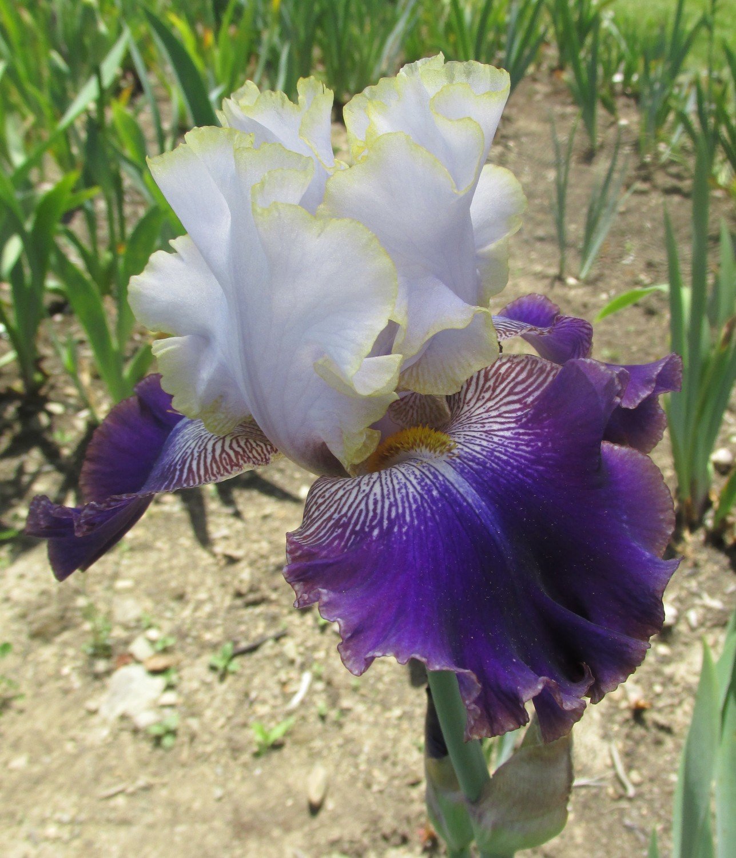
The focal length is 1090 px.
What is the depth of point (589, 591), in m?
0.239
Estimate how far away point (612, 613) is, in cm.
23.8
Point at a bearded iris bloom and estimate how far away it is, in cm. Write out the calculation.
Location: (392, 397)
Edges: (202, 130), (603, 691)
Apparent size = √((603 − 202)² + (691 − 130)²) = 690 px
Real size ≈ 15.6 cm
Depth = focal length × real size ÷ apparent size = 1090 × 15.6 ÷ 690 = 24.6 cm
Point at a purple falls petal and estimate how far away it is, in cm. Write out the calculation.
Location: (501, 547)
Edges: (329, 619), (662, 482)
Apparent size = √((662 − 329)² + (619 − 482)²) = 360 px
Real size ≈ 7.9 cm
Depth = focal length × real size ÷ apparent size = 1090 × 7.9 ÷ 360 = 23.9 cm
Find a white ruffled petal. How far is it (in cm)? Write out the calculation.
Location: (269, 304)
Edges: (192, 134), (344, 466)
Apparent size = √((344 − 192)² + (466 − 134)²) = 365 px
Real size ≈ 8.3 cm
Depth = focal length × real size ÷ apparent size = 1090 × 8.3 ÷ 365 = 24.8 cm
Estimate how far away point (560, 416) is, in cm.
25.0
